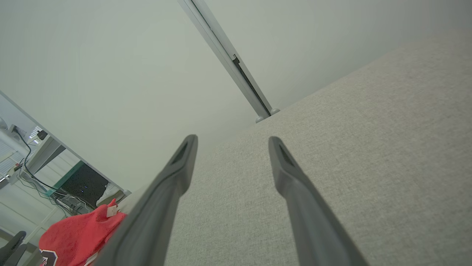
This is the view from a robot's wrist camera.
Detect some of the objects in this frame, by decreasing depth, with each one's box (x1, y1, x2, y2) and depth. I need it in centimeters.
1. white partition panel: [0, 0, 256, 191]; 71.4 cm
2. red cloth: [39, 199, 126, 266]; 38.3 cm

